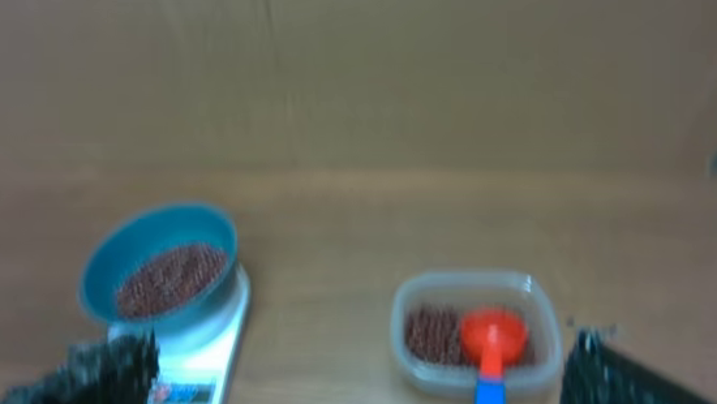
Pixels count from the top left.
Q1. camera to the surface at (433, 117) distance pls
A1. Roughly 0.64 m from the viewpoint.

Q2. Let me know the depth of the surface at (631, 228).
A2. It's 0.58 m away.

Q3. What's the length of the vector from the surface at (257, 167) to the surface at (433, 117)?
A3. I get 0.31 m.

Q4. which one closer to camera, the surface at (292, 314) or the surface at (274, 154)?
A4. It looks like the surface at (292, 314) is nearer.

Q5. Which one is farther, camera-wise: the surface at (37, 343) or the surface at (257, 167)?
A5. I'd go with the surface at (257, 167).

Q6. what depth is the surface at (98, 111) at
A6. 0.70 m.

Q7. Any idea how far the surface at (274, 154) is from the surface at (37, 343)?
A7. approx 0.41 m

